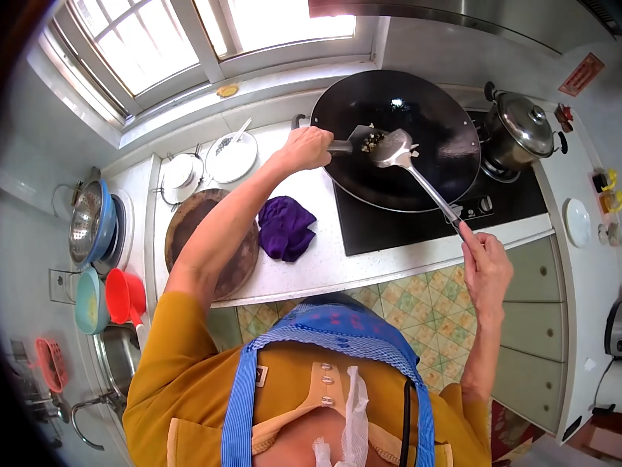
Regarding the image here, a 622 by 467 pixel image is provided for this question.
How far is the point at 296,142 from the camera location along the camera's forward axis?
0.33 metres

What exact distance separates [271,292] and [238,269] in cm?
10.8

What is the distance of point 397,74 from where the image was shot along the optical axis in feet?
1.79

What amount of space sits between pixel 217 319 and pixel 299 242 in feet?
2.45

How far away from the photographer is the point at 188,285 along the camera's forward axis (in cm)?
27.4

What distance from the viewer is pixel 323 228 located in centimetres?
64.6

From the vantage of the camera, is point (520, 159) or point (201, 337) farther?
point (520, 159)

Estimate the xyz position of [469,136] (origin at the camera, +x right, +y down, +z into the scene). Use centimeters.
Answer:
(40.5, -25.8, 48.8)

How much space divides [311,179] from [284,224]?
0.625ft

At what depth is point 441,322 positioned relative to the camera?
121.1cm

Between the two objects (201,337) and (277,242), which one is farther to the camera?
(277,242)

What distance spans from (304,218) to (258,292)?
0.784ft

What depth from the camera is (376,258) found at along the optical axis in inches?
24.12

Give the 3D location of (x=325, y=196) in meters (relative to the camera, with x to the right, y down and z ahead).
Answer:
(0.041, -0.104, 0.675)

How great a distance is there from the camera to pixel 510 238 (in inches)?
22.71

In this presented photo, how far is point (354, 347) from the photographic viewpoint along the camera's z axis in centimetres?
25.3

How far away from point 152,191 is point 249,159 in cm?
41.7

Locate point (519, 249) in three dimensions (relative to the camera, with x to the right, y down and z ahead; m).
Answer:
(0.765, 0.065, 0.638)

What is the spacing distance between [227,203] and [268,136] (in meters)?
0.49

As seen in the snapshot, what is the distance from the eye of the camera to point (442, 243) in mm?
597
